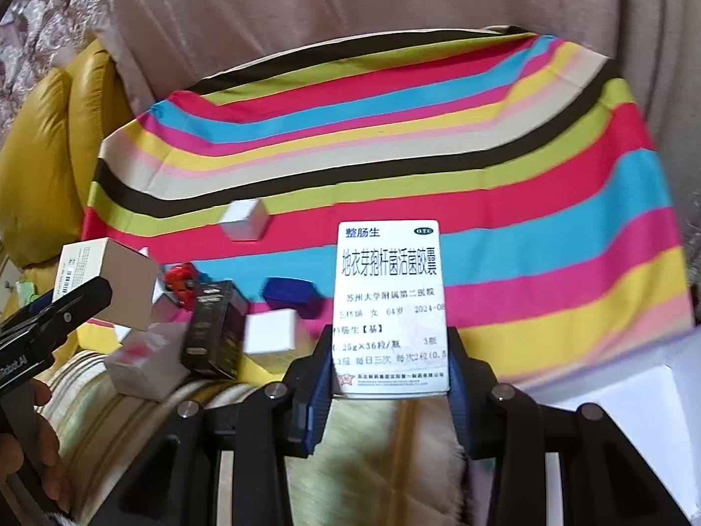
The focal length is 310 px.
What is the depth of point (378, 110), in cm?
52.6
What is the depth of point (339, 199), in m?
0.364
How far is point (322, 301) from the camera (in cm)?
26.8
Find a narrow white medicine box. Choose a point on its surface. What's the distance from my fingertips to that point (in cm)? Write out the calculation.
Where the fingertips would meet: at (393, 337), depth ≈ 12.9 cm
Narrow white medicine box: at (389, 307), depth ≈ 10.6 cm
Ahead = object depth - fingertip depth = 10.6 - 12.9 = -2.3 cm
Right of the fingertips ≈ -0.2 cm
Down from the fingertips ≈ -1.8 cm
Distance = √(ahead² + right² + down²) = √((-2.3)² + (-0.2)² + (-1.8)²) = 2.9 cm
